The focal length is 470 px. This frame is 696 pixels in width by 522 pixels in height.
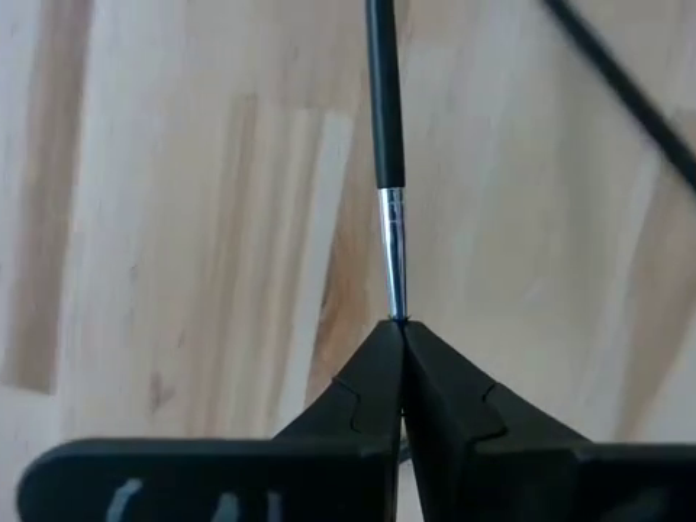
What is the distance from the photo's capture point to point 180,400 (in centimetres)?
16.3

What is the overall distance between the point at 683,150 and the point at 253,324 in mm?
144

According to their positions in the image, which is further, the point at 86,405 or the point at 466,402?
the point at 86,405

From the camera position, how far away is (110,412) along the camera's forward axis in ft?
0.543

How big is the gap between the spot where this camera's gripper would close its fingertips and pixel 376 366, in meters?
0.030

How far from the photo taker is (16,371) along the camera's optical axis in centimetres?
16.7

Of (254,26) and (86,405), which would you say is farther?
(86,405)

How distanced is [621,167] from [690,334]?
0.057 m

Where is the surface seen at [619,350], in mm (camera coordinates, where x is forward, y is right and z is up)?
(146, 87, -28)

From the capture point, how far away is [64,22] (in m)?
0.151

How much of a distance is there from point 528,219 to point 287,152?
78mm

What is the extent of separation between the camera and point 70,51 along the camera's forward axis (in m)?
0.152

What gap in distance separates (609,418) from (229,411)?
126 mm

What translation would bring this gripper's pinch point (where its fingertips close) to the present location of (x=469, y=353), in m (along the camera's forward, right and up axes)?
(0.042, 0.025, -0.010)

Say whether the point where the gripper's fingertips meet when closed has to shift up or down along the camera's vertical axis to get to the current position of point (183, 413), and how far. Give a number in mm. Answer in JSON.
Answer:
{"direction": "down", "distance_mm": 33}

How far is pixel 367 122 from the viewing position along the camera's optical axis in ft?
0.477

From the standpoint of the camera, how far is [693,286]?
0.141m

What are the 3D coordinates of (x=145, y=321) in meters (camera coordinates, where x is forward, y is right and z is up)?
(0.160, -0.068, -0.020)

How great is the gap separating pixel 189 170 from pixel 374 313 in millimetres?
76

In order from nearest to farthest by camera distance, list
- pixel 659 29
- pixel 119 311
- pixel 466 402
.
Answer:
pixel 466 402
pixel 659 29
pixel 119 311

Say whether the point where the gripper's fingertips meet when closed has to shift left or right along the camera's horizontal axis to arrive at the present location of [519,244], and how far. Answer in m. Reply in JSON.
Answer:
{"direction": "right", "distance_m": 0.040}

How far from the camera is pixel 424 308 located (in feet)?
0.494

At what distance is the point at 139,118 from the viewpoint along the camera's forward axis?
15.2cm

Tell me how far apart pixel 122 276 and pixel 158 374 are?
3.6cm

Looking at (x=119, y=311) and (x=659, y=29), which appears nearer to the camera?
(x=659, y=29)

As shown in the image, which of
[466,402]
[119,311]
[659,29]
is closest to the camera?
[466,402]

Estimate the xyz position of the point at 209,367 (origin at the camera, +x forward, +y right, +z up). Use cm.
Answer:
(16.0, -4.7, -3.6)
